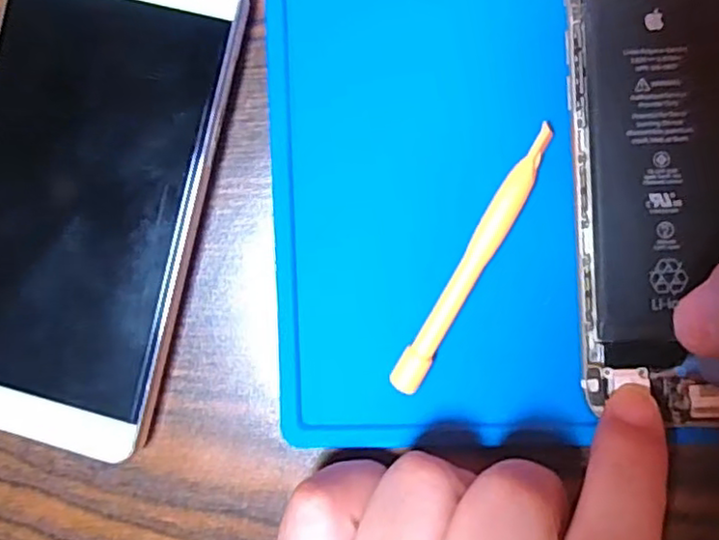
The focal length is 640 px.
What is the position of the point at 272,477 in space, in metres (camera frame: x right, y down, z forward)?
(-0.023, 0.058, 0.202)

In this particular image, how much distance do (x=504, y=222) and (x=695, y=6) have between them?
0.259 ft

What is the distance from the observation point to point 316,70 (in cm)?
18.3

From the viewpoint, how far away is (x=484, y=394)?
0.18 m

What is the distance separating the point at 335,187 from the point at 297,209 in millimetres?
13

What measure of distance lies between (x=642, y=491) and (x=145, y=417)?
13.6cm

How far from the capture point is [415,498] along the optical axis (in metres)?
0.16

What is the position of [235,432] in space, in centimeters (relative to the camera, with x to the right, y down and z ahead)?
(-3.4, 4.5, 20.3)

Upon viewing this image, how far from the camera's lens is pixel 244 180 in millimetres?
194

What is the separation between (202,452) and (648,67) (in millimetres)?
170

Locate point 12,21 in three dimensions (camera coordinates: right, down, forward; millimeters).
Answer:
(-102, -75, 194)

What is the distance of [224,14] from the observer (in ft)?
0.58

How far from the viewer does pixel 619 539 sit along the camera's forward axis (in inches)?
5.75

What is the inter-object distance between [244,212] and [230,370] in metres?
0.05

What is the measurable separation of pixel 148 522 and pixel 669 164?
0.601 feet

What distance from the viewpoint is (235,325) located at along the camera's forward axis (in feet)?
0.65

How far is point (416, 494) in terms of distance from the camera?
0.531ft

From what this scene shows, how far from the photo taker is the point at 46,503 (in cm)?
21.9
